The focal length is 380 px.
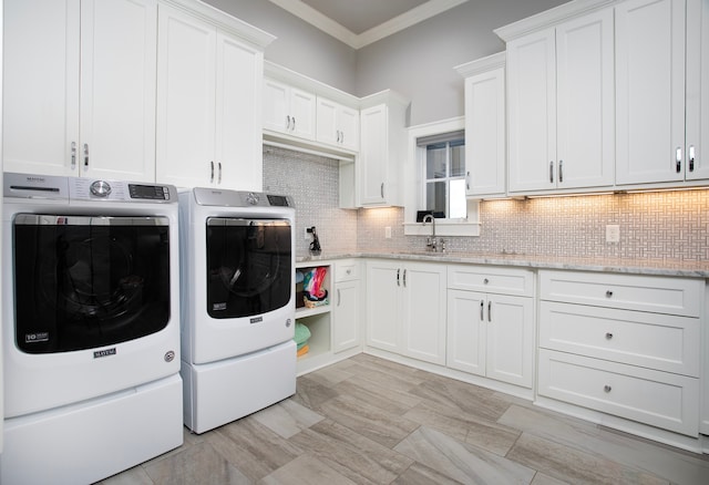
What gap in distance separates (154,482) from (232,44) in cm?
256

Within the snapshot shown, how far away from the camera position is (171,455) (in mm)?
1890

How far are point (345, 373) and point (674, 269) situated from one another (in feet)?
7.29

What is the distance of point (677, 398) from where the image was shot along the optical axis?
199 cm

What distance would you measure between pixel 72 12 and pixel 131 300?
4.83 feet

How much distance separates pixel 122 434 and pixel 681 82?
350cm

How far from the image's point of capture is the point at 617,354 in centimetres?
216

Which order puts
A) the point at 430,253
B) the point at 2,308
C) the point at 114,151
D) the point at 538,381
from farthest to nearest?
the point at 430,253, the point at 538,381, the point at 114,151, the point at 2,308

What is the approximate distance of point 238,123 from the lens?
102 inches

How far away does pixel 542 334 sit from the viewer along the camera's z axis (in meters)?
2.43

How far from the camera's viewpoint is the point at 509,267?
2.59 metres

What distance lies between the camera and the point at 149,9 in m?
2.15

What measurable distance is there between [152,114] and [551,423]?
2.95 m

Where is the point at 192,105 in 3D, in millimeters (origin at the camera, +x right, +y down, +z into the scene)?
(-1013, -854, 2346)

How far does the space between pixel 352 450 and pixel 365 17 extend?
3854 millimetres

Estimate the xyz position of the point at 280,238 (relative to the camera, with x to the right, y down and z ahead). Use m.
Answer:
(-0.48, -0.03, 2.45)

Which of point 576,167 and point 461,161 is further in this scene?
point 461,161

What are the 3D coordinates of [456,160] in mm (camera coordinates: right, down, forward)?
(970, -781, 3559)

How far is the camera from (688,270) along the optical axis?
194 cm

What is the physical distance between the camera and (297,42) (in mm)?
3623

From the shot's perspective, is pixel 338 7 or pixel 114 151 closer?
pixel 114 151

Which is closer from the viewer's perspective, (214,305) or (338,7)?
(214,305)

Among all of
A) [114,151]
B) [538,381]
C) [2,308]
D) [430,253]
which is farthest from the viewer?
[430,253]
